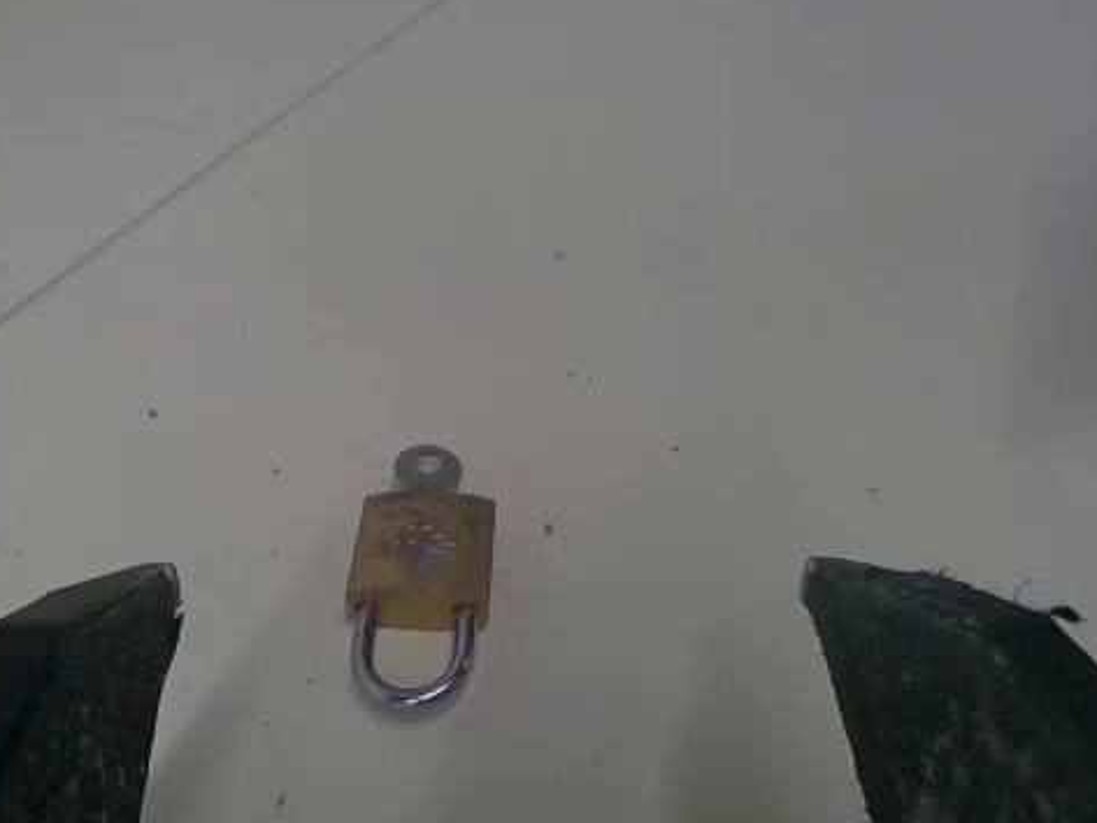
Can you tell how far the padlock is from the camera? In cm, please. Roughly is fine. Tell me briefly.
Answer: The depth is 16 cm.
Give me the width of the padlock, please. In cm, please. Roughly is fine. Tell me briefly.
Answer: Somewhere near 2 cm.
